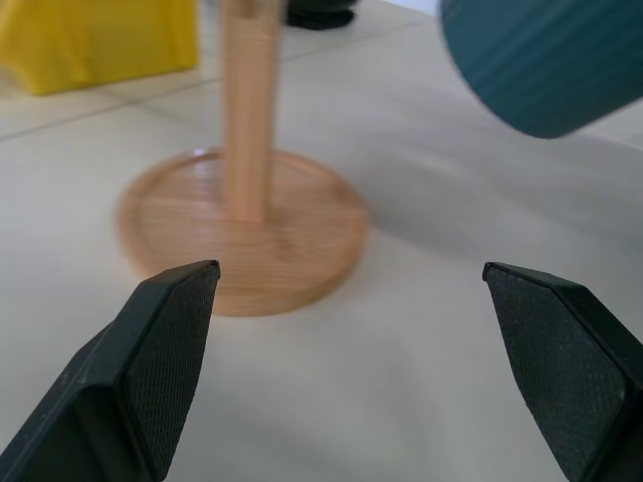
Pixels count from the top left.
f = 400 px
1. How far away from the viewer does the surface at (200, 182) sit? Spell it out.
twenty-two centimetres
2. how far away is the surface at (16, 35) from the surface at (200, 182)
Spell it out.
seventeen centimetres
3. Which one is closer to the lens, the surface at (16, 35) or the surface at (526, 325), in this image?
the surface at (526, 325)
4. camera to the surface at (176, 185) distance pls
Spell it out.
twenty-two centimetres
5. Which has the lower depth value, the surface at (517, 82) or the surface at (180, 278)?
the surface at (180, 278)
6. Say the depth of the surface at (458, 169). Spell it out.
twenty-nine centimetres
